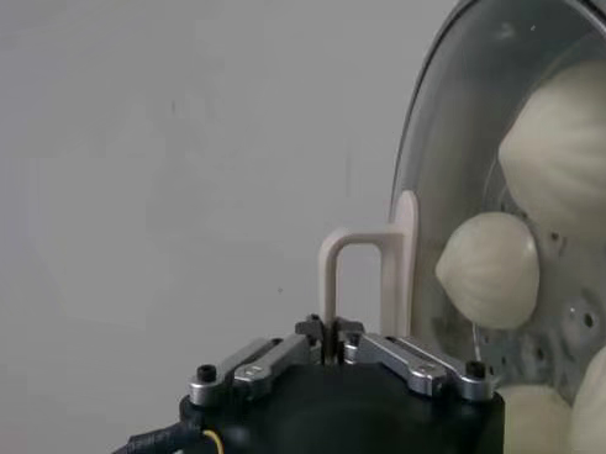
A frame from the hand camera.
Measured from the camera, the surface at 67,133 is 19.2 inches away.
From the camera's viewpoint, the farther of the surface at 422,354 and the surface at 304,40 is the surface at 304,40.
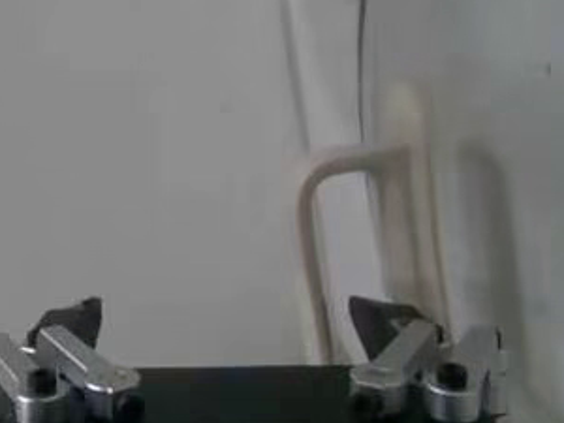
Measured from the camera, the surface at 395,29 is 10.9 inches away.
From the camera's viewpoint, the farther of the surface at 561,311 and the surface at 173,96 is the surface at 173,96.
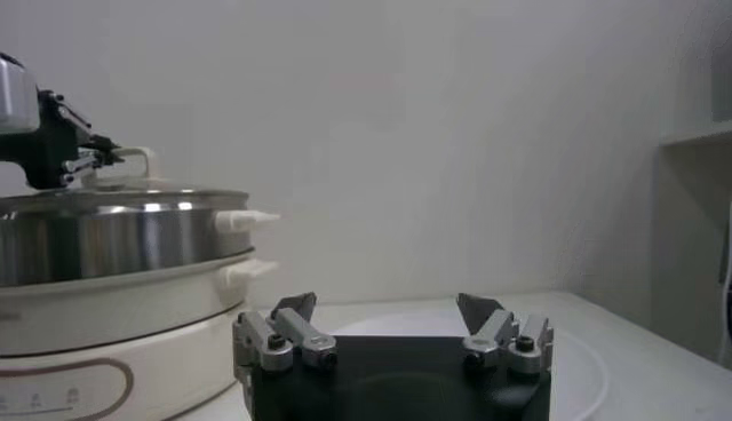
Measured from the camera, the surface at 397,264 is 29.8 inches away.
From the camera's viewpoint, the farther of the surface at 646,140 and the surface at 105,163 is the surface at 646,140.
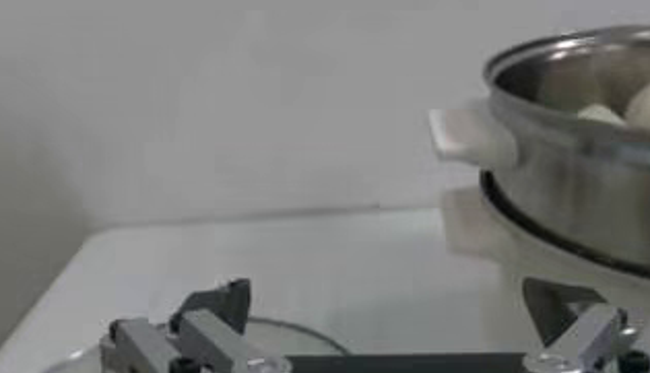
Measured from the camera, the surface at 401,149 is 29.4 inches away.
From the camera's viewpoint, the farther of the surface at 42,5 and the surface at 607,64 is the surface at 42,5.
